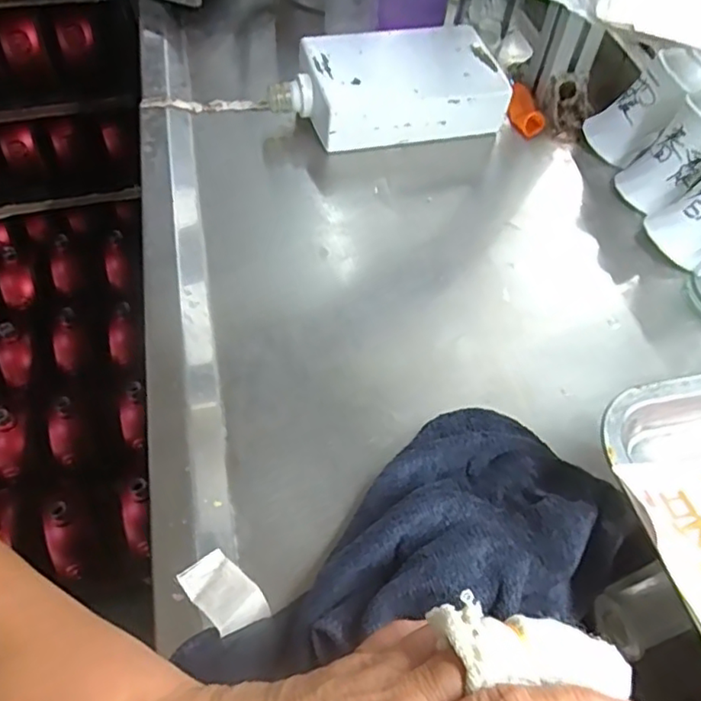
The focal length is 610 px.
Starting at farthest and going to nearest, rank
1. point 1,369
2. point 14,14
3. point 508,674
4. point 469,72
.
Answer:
point 1,369 → point 14,14 → point 469,72 → point 508,674

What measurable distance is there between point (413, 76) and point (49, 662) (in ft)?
1.672

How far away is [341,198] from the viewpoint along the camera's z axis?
0.617 m

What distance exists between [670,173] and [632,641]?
38.6 centimetres

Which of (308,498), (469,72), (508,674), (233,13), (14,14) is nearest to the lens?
(508,674)

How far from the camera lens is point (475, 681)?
7.24 inches

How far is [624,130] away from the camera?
56.2 cm

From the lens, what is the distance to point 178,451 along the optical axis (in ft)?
1.160

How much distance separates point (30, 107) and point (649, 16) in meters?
0.888

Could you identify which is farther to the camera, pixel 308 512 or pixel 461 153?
pixel 461 153

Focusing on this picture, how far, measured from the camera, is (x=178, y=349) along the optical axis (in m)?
0.391

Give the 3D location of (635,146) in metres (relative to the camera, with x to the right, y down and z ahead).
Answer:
(0.259, -0.186, 0.560)

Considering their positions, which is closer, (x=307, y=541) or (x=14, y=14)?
(x=307, y=541)

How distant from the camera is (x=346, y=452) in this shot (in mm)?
371

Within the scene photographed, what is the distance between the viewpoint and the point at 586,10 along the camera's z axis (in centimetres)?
39.7

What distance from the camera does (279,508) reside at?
0.349m

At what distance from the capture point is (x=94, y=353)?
0.969 m

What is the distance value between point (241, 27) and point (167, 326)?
41.7cm

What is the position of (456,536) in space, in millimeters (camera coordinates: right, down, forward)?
(52, 91, 298)

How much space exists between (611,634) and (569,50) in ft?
1.635

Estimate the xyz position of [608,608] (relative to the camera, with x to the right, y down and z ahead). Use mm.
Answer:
(130, 130, 306)

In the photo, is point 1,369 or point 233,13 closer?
point 233,13

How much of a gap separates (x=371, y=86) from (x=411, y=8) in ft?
0.579
